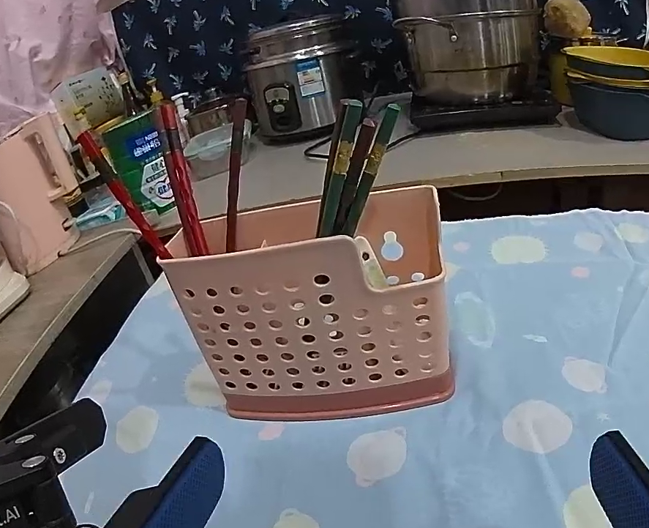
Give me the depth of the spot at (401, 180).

25.2 in.

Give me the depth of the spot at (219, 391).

14.9 in.

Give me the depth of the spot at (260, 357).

12.4 in.

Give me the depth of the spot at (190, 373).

16.0 in.

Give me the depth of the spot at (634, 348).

11.7 in.

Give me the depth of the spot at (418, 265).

12.8 in.

